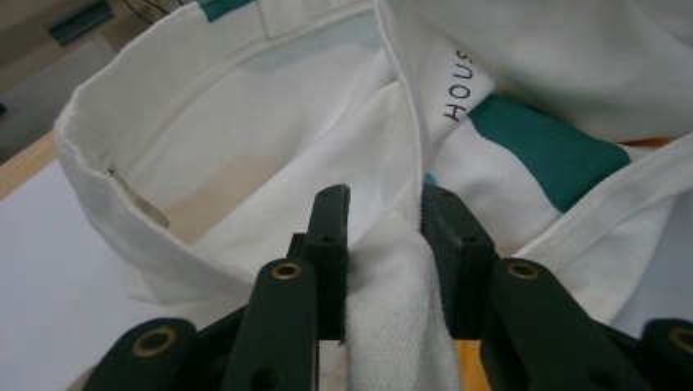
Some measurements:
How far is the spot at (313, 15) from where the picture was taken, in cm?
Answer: 22.3 cm
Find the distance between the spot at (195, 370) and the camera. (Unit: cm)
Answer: 6.0 cm
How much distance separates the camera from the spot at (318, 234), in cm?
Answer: 8.3 cm
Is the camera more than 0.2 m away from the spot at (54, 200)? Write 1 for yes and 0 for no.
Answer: 1
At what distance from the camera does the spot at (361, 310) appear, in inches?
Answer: 3.0 in
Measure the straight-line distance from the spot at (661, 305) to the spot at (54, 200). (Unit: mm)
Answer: 423 mm
